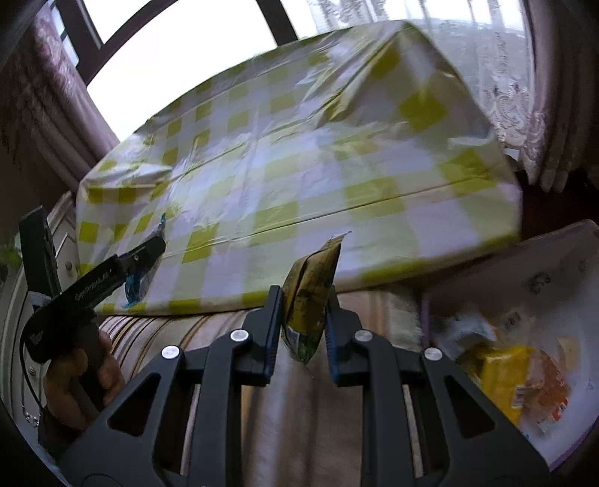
the point at (395, 197) distance to camera:
9 in
the point at (133, 211) z distance from camera:
19 in
depth to the point at (133, 221):
18 in
estimated depth of the point at (157, 76):
23 in
depth reading for the point at (492, 177):
7 in
